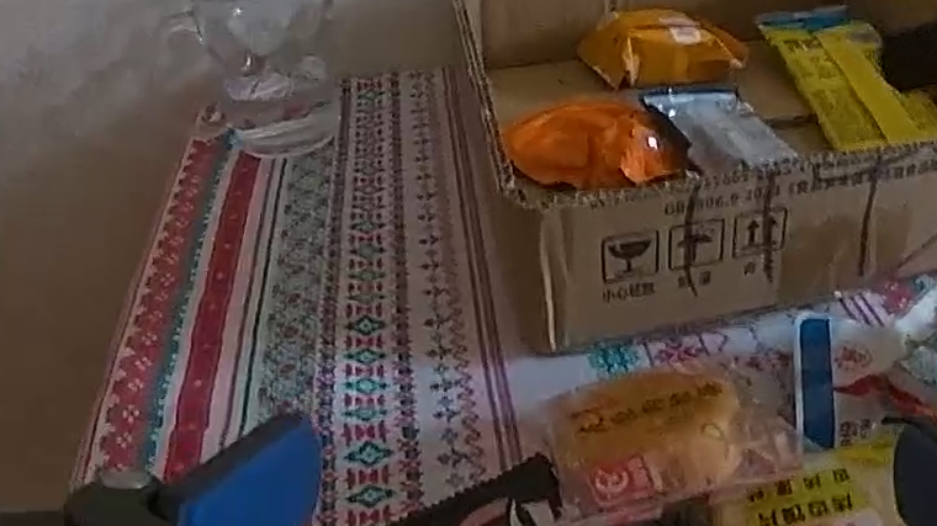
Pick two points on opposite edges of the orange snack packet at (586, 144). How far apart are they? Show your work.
Real size: about 7.9 cm
Edge pixels: (503, 144), (675, 144)
Size in pixels = 675 - 503 = 172 px
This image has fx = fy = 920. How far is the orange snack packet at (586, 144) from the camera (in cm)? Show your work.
Distance = focal length * real size / size in pixels = 920 * 7.9 / 172 = 42.3 cm
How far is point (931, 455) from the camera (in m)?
0.12
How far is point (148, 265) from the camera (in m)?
0.39
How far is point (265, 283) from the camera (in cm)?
38.3
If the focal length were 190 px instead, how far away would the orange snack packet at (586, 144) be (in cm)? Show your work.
Distance = focal length * real size / size in pixels = 190 * 7.9 / 172 = 8.7 cm
